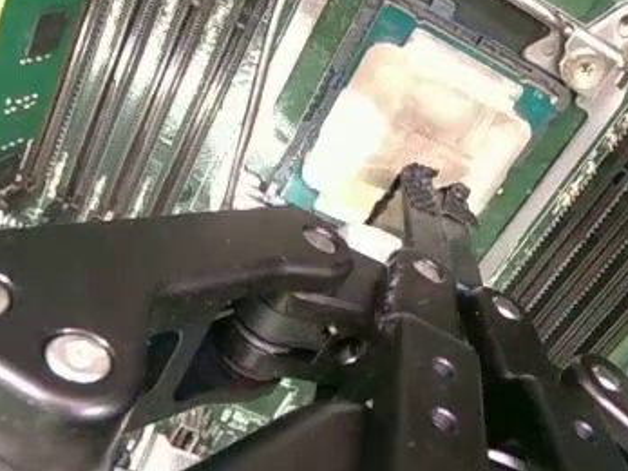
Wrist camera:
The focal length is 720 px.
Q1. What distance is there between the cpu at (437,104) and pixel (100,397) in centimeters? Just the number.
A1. 11.2

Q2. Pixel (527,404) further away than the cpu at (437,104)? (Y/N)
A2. N

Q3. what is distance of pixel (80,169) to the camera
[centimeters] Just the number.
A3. 17.8

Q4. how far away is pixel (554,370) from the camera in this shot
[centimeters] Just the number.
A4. 11.2

